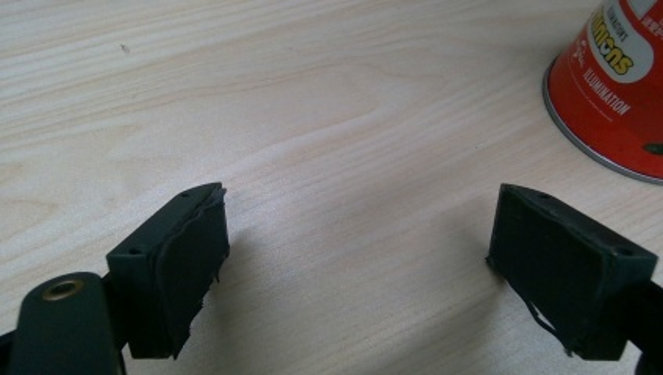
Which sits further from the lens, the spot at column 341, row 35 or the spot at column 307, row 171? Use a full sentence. Of the spot at column 307, row 171 and the spot at column 341, row 35, the camera is farther from the spot at column 341, row 35.
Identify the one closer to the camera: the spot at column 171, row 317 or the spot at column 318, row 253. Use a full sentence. Comparing the spot at column 171, row 317 and the spot at column 318, row 253, the smaller distance from the camera belongs to the spot at column 171, row 317.
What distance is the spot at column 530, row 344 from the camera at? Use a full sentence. The spot at column 530, row 344 is at a depth of 9.0 cm.
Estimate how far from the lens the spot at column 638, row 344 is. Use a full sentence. The picture puts the spot at column 638, row 344 at a depth of 5.7 cm.
